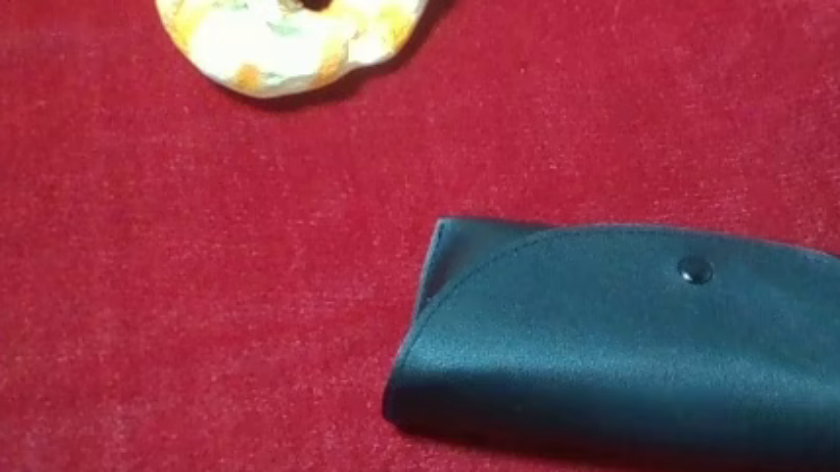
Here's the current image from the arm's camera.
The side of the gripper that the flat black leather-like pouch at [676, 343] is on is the right.
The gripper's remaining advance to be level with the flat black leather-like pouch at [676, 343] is 18.3 cm.
